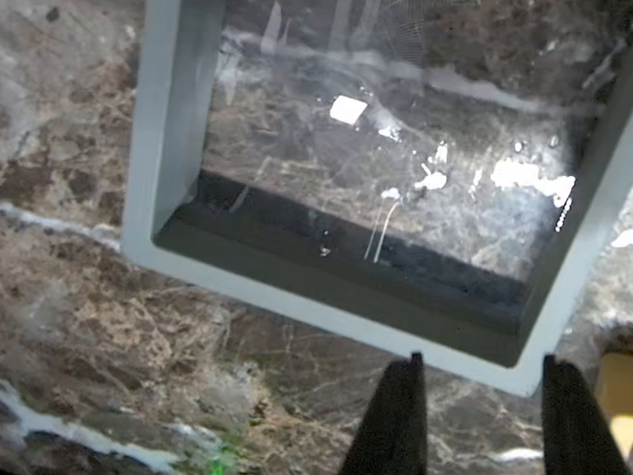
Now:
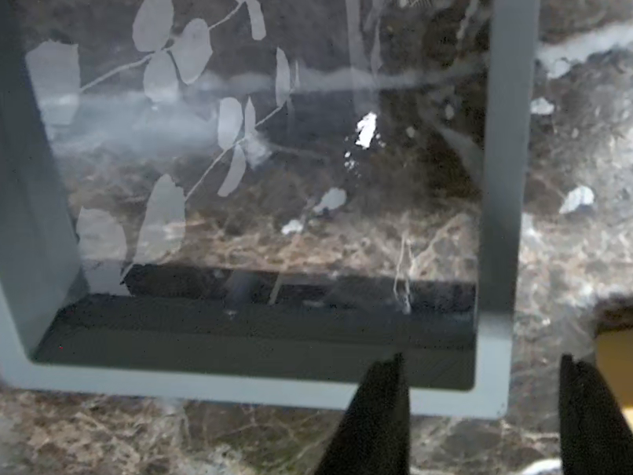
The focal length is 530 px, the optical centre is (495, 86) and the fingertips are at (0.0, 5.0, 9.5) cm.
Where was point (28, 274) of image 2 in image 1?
[174, 170]
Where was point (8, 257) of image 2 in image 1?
[169, 152]
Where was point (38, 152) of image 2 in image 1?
[209, 72]
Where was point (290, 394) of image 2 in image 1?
[363, 331]
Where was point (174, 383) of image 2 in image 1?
[269, 296]
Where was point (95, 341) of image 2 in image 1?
[204, 241]
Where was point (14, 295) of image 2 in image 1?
[162, 185]
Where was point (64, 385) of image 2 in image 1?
[172, 270]
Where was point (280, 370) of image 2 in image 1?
[356, 309]
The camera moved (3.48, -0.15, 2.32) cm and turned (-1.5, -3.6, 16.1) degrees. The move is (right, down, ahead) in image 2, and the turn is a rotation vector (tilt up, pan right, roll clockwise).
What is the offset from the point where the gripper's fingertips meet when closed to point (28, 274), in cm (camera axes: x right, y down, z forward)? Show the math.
In image 1: (174, 170)
Lens distortion: small
With the camera's turn undone = (174, 170) rotated by (1.5, 3.6, -16.1) degrees = (251, 231)
Parallax in x = 251 - 28 = 223 px
Pixels from centre = 251 - 495 = -244 px
Depth = (focal length * move right - pixels from centre * move ahead) / parallax = (530 * 3.48 - (-244) * 2.32) / 223 = (1844.4 - (-566.08)) / 223 = 2410.48 / 223 = 10.8 cm
Right of the camera ≈ -9.5 cm
Down from the camera ≈ 3.6 cm
From the fingertips = (right, down, depth) - fingertips = (-9.5, 3.6, 10.8) - (0.0, 5.0, 9.5) = (-9.5, -1.4, 1.3) cm
If I closed now, would that point be between the fingertips? no
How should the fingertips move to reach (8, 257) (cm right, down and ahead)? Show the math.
In image 1: (169, 152)
Lens distortion: small
With the camera's turn undone = (169, 152) rotated by (1.5, 3.6, -16.1) degrees = (242, 216)
Parallax in x = 242 - 8 = 234 px
Pixels from centre = 242 - 495 = -253 px
Depth = (focal length * move right - pixels from centre * move ahead) / parallax = (530 * 3.48 - (-253) * 2.32) / 234 = (1844.4 - (-586.96)) / 234 = 2431.36 / 234 = 10.4 cm
Right of the camera ≈ -9.6 cm
Down from the camera ≈ 3.2 cm
From the fingertips = (right, down, depth) - fingertips = (-9.6, 3.2, 10.4) - (0.0, 5.0, 9.5) = (-9.6, -1.8, 0.9) cm
If I closed now, would that point be between the fingertips? no
